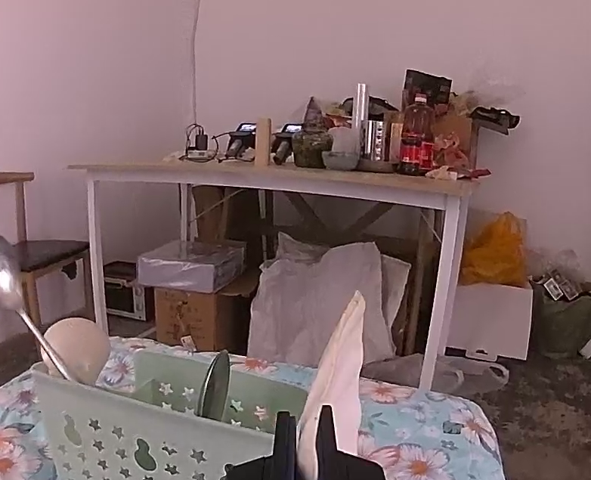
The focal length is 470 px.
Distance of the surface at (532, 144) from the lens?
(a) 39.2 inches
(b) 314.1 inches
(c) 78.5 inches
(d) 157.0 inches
c
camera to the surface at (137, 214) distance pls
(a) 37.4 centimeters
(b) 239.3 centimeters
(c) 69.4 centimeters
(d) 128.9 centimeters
b
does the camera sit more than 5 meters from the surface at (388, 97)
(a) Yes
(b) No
b
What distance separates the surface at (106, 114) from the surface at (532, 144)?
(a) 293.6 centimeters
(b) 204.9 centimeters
b
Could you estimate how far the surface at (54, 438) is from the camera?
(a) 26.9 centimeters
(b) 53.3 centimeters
a
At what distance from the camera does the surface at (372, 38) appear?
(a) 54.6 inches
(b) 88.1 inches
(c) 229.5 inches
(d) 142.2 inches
b
